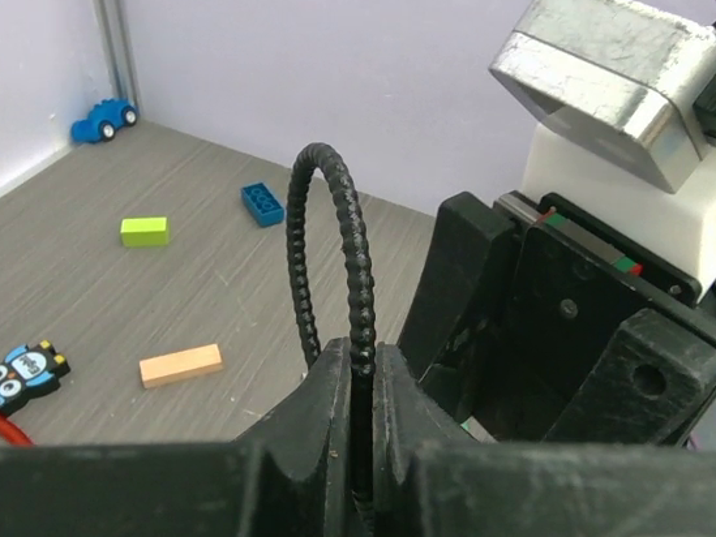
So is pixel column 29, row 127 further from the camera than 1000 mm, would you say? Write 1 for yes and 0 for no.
0

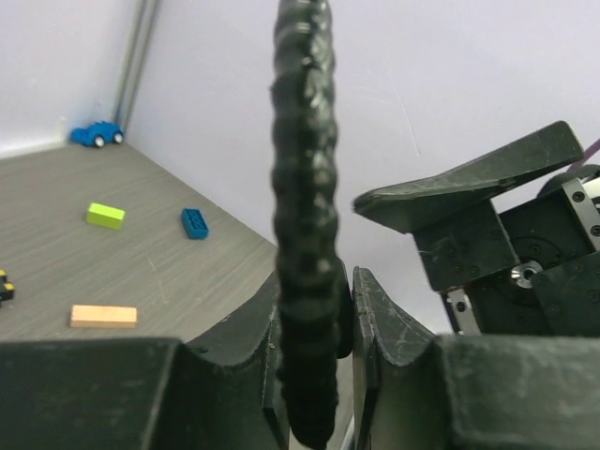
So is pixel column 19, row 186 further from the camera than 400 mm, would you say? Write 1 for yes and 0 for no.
1

